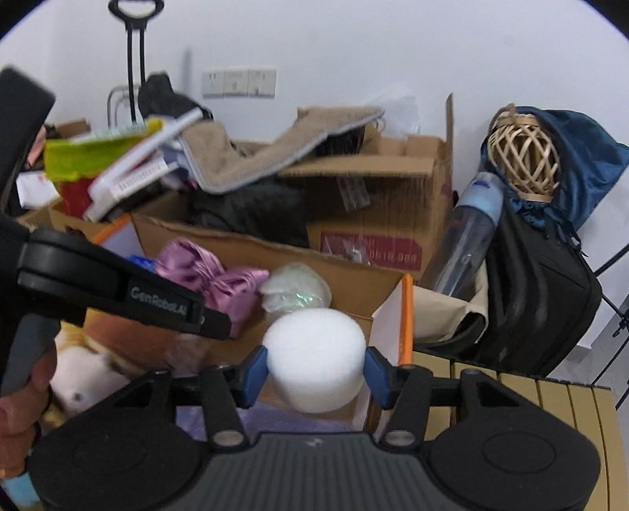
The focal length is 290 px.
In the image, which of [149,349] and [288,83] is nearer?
[149,349]

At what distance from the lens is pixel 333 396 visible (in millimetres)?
128

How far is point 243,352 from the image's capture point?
25.0 cm

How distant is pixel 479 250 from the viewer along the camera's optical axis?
34.0 centimetres

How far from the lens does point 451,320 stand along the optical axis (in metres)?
0.297

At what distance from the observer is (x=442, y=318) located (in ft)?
0.981

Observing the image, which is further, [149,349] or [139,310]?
[149,349]

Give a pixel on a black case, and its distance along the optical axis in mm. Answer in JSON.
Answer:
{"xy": [542, 291], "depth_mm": 236}

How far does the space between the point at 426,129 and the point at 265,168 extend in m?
0.494

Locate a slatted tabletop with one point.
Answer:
(530,397)

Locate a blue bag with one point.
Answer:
[581, 157]

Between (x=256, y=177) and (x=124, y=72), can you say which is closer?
(x=256, y=177)

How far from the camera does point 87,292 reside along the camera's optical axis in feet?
0.246

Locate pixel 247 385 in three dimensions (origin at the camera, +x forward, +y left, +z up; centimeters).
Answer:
(9.7, 2.4, -3.5)

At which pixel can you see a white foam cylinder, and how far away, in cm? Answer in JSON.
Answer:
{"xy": [314, 353], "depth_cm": 12.9}

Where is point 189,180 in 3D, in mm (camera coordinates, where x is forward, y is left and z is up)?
(395, 192, 158)

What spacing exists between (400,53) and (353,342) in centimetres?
71.8

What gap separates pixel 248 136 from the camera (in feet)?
2.515

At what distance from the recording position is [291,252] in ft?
0.868

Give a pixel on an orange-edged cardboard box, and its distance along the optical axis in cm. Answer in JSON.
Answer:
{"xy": [407, 314], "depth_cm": 20.8}

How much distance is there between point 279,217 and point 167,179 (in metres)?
0.193

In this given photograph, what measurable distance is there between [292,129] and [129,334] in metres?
0.365
